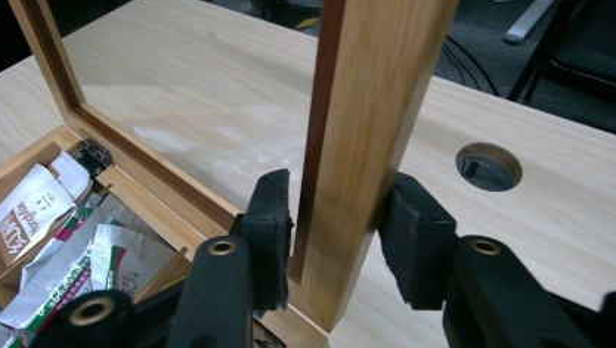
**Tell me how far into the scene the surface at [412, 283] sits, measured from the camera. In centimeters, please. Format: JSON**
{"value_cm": 7.6}

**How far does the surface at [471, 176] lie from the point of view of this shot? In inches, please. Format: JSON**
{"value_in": 10.6}

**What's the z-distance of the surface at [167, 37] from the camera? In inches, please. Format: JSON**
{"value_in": 16.6}

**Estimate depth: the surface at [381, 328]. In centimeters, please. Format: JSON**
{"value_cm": 19.9}

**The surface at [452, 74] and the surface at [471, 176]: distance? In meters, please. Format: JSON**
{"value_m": 1.164}

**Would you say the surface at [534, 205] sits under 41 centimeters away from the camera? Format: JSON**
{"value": true}

